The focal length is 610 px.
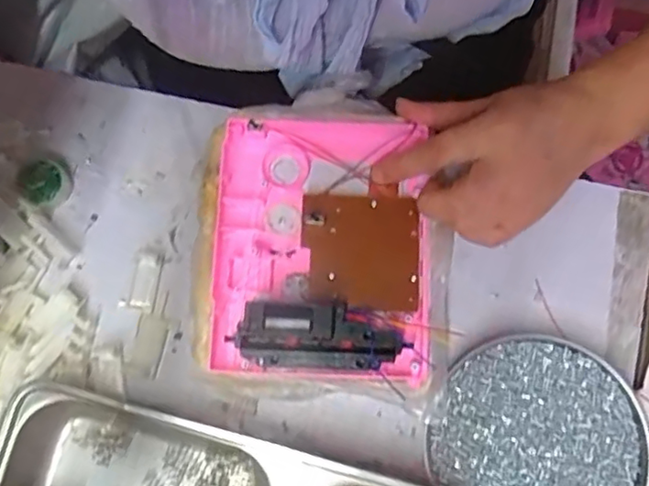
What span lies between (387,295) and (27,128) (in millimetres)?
287

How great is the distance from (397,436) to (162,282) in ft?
0.618

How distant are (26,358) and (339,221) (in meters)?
0.223

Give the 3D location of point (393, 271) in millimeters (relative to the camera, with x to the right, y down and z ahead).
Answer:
(43, 18, 381)

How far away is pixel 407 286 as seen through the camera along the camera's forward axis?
1.242 feet

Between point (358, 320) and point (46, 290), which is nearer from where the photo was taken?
point (358, 320)

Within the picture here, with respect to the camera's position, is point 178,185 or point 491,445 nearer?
point 491,445

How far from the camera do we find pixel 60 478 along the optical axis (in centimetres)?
39.1

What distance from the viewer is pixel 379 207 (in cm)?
39.0

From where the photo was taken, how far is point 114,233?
42.9 cm

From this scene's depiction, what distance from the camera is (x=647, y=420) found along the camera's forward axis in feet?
1.241

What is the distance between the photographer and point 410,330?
370 millimetres

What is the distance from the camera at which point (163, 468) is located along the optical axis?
0.391 meters

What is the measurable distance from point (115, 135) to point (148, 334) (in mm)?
146

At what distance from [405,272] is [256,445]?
0.476 feet

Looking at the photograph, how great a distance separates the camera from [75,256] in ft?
1.388

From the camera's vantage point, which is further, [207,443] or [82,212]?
[82,212]

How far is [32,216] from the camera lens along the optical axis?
417 mm

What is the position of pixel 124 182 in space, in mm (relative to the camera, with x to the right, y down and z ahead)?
(-142, -43, 433)

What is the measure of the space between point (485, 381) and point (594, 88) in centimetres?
19.4

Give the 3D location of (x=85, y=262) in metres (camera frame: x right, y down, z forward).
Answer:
(-0.165, 0.014, 0.424)
